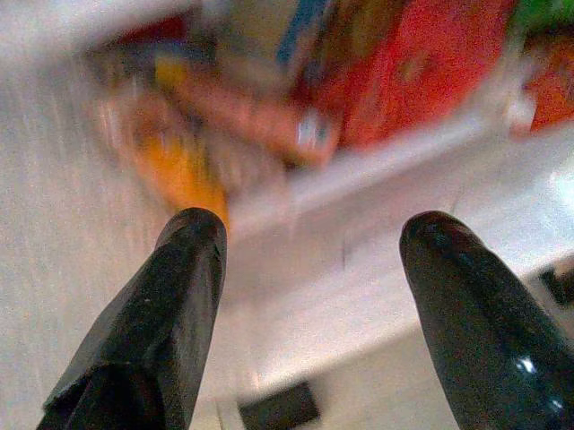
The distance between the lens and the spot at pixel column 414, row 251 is 9 cm.
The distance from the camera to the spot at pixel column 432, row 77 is 29 cm.
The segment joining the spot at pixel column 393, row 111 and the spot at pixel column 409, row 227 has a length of 24 cm.
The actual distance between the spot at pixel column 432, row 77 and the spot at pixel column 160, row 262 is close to 29 cm.
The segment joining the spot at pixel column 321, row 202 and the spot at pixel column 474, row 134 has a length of 15 cm.
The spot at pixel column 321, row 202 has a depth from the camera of 34 cm.
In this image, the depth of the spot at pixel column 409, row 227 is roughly 10 cm.
